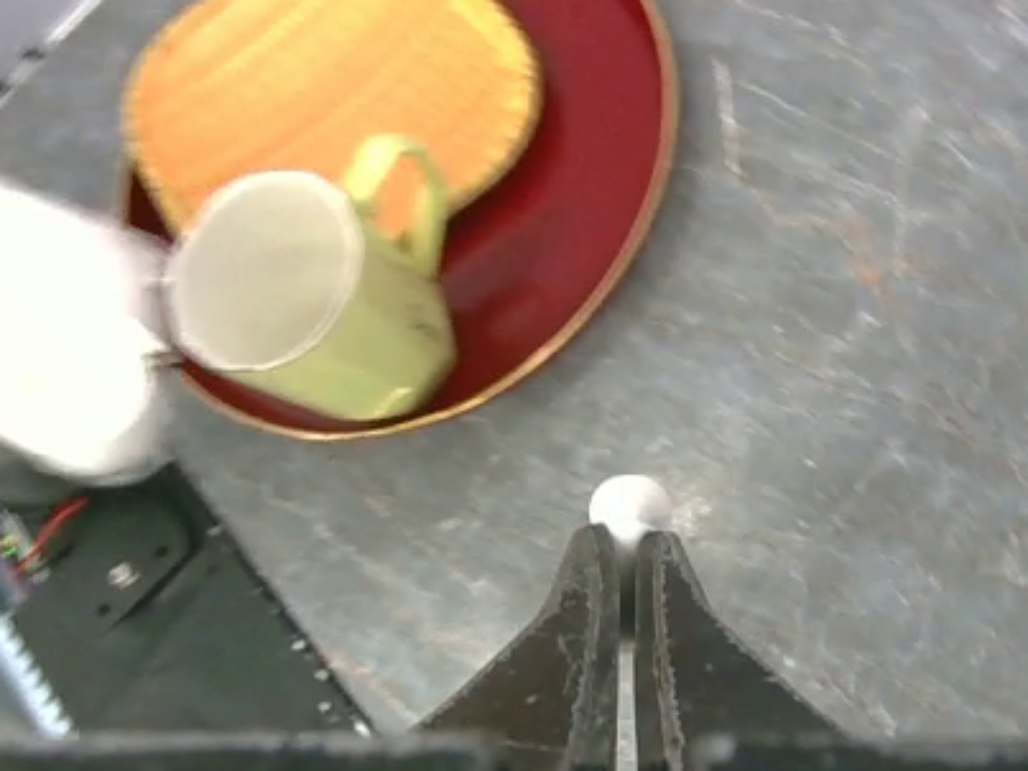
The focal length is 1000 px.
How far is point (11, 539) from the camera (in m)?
0.516
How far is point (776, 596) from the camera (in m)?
0.415
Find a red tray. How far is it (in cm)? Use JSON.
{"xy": [539, 248], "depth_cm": 48.2}
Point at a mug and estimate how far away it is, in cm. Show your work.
Position in the image: (289, 297)
Edge pixels: (302, 171), (314, 413)
Span in pixels = √((314 - 302)² + (413 - 171)²) = 242 px
True span ≈ 9.7 cm
Distance = focal length · true span / span in pixels = 1000 · 9.7 / 242 = 40.1 cm
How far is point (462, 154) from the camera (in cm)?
48.4
